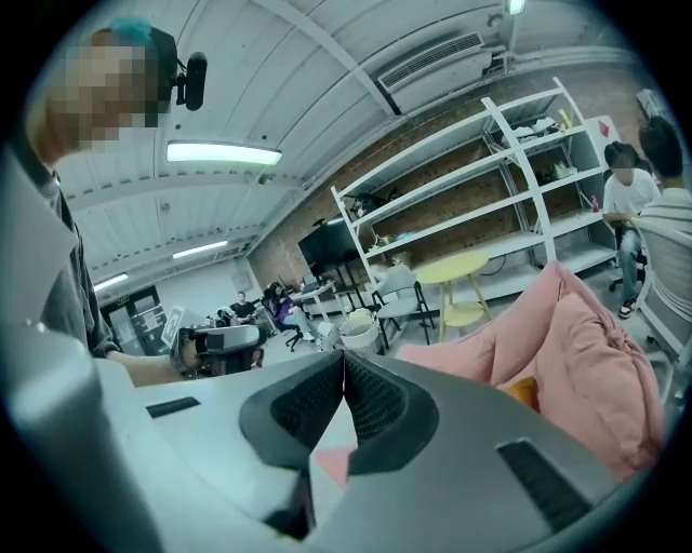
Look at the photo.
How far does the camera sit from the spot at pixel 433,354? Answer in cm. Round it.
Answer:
It's 58cm away.
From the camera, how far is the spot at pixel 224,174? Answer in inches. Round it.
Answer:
Depth: 68in.
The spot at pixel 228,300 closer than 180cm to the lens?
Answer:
no
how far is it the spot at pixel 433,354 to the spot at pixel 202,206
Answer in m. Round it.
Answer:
About 3.48m.
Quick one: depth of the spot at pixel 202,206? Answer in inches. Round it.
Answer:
Depth: 83in.
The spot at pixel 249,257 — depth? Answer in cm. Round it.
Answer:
I'd say 505cm.
